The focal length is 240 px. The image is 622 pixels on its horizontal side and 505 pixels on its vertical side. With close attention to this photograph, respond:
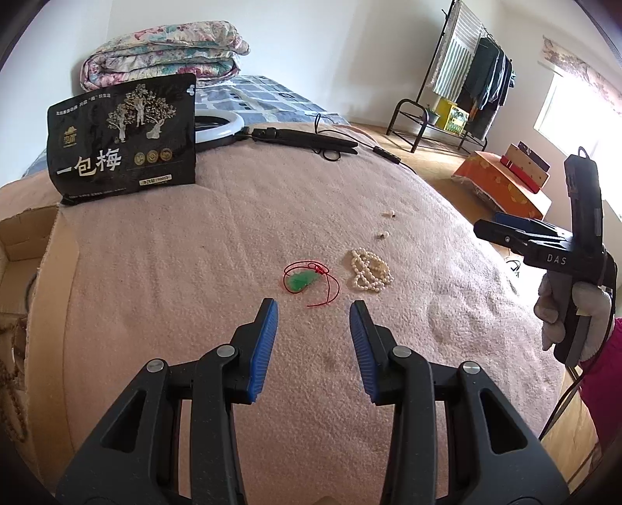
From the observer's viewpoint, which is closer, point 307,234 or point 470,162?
point 307,234

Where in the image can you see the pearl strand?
[369,271]

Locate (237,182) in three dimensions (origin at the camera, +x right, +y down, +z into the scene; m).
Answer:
(-0.102, -0.086, 0.312)

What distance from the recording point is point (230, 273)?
0.21 m

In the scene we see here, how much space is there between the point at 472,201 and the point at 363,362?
1673mm

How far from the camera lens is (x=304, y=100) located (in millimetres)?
826

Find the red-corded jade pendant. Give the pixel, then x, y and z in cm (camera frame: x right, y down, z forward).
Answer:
(302, 282), at (-0.9, 3.4, 22.0)

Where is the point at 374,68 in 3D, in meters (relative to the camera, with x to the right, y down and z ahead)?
(0.501, -1.414, 1.498)

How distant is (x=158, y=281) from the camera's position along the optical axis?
183mm

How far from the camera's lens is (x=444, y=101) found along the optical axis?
157.7 cm

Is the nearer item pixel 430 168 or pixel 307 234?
pixel 307 234

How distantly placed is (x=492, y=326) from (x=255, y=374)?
30.4 cm

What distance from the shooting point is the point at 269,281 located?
0.21 meters

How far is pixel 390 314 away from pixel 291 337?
0.10m

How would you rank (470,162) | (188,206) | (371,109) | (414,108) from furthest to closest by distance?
(371,109) > (414,108) > (470,162) > (188,206)

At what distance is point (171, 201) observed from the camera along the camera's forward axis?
0.845 feet

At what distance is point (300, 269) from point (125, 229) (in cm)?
20.4

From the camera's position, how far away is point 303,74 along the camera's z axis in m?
1.35

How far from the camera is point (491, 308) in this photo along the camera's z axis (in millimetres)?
254
